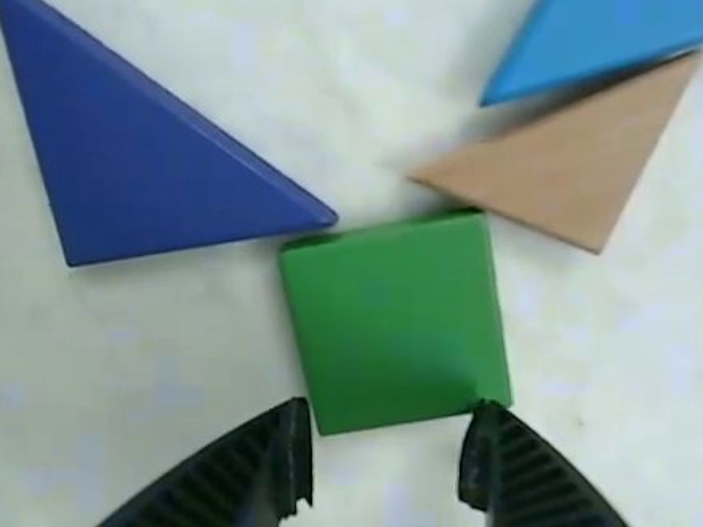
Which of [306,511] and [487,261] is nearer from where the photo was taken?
[487,261]

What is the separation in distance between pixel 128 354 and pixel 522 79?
0.086 m

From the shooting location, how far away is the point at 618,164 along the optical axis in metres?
0.113

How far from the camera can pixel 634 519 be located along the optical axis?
0.138 meters

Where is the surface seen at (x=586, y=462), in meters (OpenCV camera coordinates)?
(0.045, 0.038, 0.135)

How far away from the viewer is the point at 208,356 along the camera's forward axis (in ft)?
0.446

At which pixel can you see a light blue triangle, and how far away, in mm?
[631,2], 106 mm

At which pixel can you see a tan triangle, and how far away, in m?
(567, 162), 0.114 m

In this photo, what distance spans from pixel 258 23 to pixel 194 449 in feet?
0.261

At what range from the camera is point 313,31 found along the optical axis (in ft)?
0.393

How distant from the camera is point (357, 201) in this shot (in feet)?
0.414

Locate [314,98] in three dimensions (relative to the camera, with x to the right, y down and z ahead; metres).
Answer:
(-0.006, -0.027, 0.122)

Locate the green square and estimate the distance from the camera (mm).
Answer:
(397, 313), 122 mm

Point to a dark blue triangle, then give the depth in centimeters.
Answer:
[133, 138], 11.8 centimeters

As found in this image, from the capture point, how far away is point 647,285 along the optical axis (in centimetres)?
12.6

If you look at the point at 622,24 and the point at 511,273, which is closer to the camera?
the point at 622,24

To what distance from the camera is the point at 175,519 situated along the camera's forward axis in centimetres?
9.5

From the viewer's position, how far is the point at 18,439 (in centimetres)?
14.4

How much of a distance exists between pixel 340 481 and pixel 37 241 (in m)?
0.073

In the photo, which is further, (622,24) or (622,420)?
(622,420)

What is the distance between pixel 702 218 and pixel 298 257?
0.223 ft
